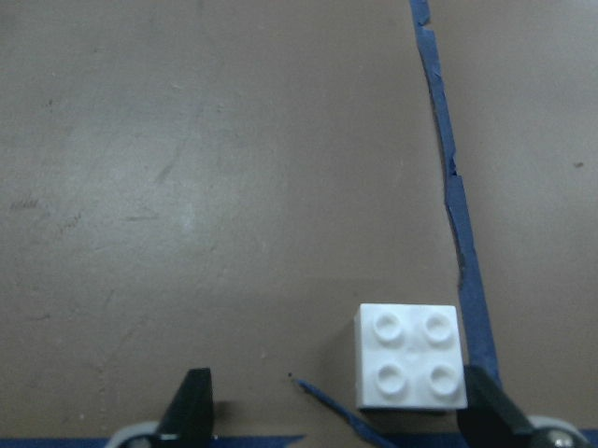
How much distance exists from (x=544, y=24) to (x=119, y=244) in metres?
0.244

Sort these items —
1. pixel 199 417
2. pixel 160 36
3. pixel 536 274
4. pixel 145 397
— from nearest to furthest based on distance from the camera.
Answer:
pixel 199 417
pixel 145 397
pixel 536 274
pixel 160 36

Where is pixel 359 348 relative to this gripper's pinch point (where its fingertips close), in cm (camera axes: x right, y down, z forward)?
(0.8, -1.5, -1.1)

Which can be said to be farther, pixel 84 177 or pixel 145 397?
pixel 84 177

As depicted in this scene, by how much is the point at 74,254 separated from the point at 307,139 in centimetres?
11.0

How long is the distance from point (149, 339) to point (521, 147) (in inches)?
7.09

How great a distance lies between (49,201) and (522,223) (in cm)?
20.1

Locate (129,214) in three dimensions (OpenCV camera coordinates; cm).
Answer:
(-7.2, -0.4, 18.3)

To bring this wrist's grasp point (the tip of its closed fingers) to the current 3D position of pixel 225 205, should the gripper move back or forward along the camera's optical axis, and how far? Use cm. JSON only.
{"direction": "forward", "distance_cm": 2.5}

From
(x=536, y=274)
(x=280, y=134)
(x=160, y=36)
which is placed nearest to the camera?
(x=536, y=274)

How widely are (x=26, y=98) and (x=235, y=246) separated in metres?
0.131

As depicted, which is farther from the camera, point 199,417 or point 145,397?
point 145,397

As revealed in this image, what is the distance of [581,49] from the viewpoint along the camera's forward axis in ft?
0.746

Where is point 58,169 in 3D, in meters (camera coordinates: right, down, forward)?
(-0.107, -0.024, 0.192)

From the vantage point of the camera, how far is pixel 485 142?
20.1 centimetres

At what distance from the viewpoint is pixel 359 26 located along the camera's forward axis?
0.762ft

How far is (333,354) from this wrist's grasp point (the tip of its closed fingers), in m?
0.010

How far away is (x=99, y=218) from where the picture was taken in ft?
0.596

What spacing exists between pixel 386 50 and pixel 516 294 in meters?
0.136

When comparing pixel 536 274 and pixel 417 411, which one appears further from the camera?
pixel 536 274

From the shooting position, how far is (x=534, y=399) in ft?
0.503

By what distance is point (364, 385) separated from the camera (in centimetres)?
13.6

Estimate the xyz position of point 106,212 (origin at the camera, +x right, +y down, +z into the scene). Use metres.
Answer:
(-0.082, -0.005, 0.183)

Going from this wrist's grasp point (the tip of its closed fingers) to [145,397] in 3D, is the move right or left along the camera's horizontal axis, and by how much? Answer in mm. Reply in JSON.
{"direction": "left", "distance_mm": 66}

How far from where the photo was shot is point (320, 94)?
0.212 metres

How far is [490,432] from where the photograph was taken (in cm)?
12.3

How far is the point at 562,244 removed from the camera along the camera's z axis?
0.588 feet
